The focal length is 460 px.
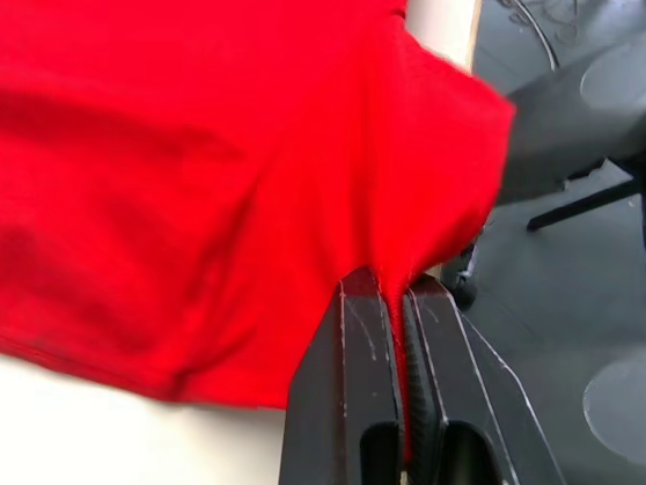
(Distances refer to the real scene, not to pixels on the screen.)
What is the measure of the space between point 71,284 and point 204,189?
0.053 meters

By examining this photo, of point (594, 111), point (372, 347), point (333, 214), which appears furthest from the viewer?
point (594, 111)

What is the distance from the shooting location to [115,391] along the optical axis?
145 mm

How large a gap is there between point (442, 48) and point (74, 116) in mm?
149

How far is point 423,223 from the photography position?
88mm

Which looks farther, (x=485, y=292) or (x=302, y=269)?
(x=485, y=292)

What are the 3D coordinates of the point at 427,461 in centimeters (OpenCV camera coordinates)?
(1.4, 2.9, 6.0)

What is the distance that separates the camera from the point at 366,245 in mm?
99

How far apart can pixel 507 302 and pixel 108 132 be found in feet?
2.788

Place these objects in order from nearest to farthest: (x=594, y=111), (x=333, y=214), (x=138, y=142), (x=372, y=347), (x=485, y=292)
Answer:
1. (x=372, y=347)
2. (x=333, y=214)
3. (x=138, y=142)
4. (x=594, y=111)
5. (x=485, y=292)

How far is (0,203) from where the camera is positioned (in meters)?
0.158

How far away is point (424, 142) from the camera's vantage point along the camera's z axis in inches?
3.99

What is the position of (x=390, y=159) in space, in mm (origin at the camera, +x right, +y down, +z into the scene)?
(15, -18, 100)

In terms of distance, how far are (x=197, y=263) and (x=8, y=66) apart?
4.57 inches

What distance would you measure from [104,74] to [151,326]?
0.104m

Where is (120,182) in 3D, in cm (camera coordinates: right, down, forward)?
(-7.3, -2.2, 16.6)

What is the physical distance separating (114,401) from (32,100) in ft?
0.388

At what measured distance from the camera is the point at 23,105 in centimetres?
17.5

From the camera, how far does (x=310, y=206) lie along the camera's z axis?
0.129 m

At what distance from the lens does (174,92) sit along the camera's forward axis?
0.176m

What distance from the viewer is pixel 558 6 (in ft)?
3.727

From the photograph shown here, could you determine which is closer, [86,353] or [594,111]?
[86,353]

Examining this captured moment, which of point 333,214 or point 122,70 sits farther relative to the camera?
point 122,70
